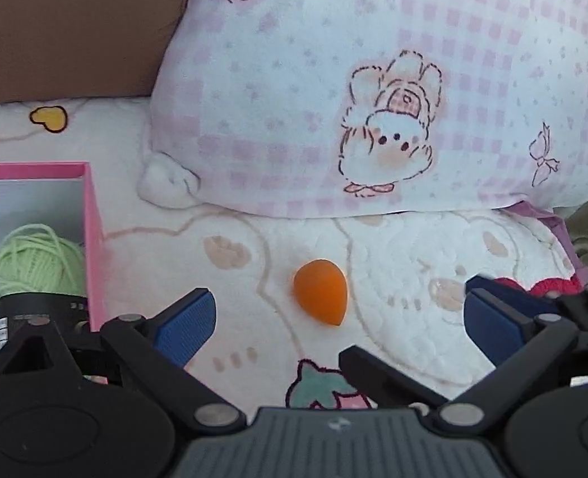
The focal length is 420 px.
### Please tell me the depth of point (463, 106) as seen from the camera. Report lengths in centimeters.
36.0 centimeters

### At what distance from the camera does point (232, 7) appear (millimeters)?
284 millimeters

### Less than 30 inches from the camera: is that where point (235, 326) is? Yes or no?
Yes

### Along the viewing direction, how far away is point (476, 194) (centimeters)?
42.2 centimeters

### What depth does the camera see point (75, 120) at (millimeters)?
336 millimeters

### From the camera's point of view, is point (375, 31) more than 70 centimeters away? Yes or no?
No

